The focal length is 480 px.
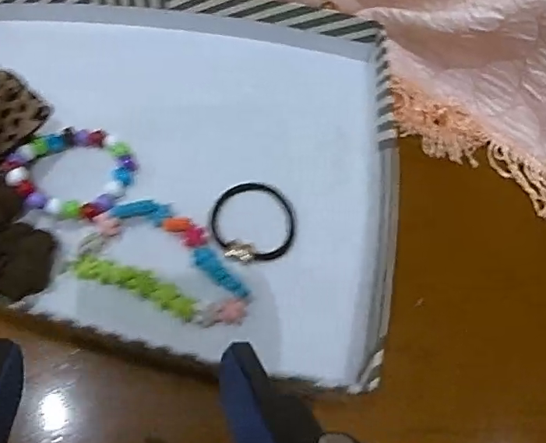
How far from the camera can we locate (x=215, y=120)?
279 mm

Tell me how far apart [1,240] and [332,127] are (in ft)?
0.65

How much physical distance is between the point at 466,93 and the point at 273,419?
0.962ft

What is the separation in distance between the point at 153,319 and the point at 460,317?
0.16m

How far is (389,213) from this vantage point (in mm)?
222

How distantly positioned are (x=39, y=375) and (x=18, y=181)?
0.10m

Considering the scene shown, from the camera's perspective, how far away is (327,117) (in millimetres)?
289

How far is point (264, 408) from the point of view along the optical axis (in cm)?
9.3

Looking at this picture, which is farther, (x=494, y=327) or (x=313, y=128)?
(x=313, y=128)

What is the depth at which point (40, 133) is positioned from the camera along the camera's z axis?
0.26 meters

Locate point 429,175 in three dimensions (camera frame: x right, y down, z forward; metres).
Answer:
(0.100, -0.028, 0.288)

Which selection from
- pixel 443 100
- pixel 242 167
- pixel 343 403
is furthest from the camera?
pixel 443 100

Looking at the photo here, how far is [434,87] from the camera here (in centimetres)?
31.8

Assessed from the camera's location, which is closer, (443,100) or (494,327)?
(494,327)

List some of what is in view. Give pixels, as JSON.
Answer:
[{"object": "black hair tie", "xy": [251, 223]}, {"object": "colourful charm chain", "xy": [139, 281]}, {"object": "multicolour bead bracelet", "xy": [72, 176]}]

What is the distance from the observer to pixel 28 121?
23.3 centimetres

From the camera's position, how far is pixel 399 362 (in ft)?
0.74

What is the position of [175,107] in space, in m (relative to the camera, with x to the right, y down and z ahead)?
(-0.057, -0.069, 0.280)
